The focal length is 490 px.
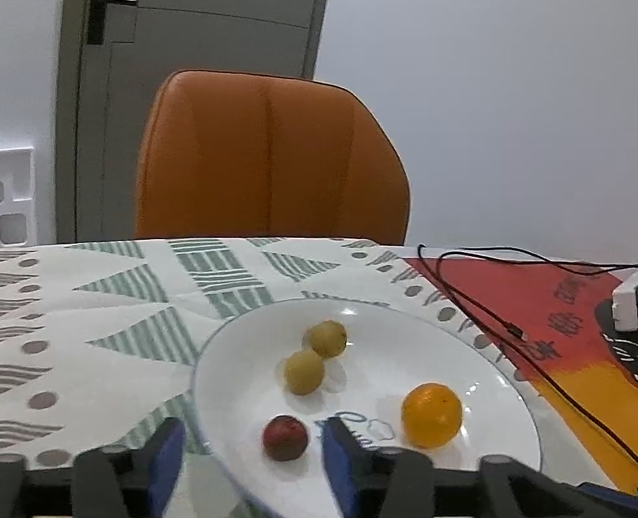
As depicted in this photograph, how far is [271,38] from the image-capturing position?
156.7 cm

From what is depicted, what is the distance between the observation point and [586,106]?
0.800m

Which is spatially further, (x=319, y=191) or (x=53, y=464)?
(x=319, y=191)

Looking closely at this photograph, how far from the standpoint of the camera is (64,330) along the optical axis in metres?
0.294

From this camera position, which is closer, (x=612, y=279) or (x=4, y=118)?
(x=612, y=279)

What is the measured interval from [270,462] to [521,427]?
15.3cm

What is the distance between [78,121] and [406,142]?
1013 millimetres

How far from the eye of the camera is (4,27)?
1141 millimetres

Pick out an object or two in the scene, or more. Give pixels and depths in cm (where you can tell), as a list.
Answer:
- black cable (509, 328)
- grey door (205, 8): 142.1 cm
- white charger (631, 302): 51.0 cm
- small red fruit (285, 437): 23.8 cm
- orange chair (270, 159): 77.0 cm
- white plate (489, 430): 27.8 cm

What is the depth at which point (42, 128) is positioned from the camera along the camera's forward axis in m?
1.338

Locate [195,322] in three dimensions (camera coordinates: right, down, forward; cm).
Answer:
(-8.9, 4.5, 34.2)

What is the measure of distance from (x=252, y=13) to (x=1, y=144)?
3.063 ft

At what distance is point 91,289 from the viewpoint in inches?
13.93

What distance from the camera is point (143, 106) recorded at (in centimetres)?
147.3

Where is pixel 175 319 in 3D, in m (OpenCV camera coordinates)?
(-0.103, 0.043, 0.339)

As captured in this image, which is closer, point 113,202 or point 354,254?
point 354,254

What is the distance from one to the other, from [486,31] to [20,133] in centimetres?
136.9

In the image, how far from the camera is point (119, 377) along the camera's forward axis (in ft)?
0.889
